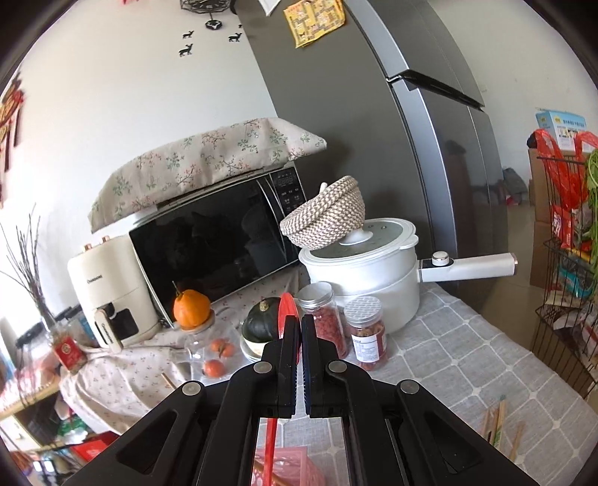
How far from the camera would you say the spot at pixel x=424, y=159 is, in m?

roughly 0.432 m

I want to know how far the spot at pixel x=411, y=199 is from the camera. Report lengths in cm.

roughly 51.5 cm

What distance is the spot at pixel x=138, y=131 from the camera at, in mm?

roughly 587 mm

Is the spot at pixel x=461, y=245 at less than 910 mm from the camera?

yes

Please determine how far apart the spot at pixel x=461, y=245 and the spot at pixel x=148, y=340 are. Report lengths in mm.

roughly 838 mm

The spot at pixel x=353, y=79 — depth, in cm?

roughly 45.5 cm

